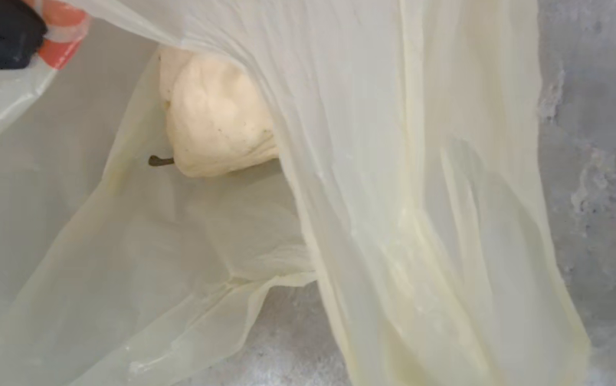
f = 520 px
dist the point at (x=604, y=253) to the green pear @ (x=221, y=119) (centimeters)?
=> 15.8 cm
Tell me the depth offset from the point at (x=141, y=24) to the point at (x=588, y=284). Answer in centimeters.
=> 3.3 cm
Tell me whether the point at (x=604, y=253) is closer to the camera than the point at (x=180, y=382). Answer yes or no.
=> yes
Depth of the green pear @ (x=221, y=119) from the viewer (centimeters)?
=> 21.3 cm
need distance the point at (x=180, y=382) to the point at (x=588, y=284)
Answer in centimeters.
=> 18.7 cm
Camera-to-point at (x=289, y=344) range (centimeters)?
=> 23.4 cm
